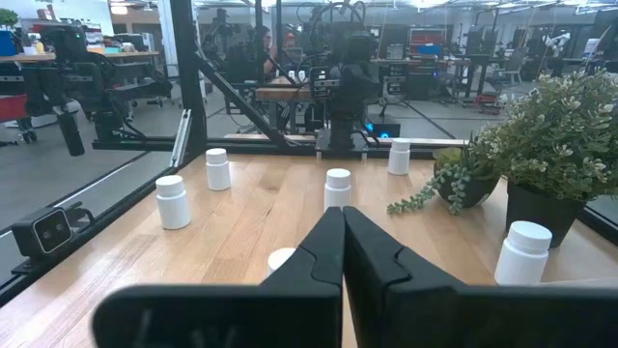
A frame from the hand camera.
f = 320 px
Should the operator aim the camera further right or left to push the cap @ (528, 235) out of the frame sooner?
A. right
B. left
B. left
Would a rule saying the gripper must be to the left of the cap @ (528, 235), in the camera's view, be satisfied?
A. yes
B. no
A. yes
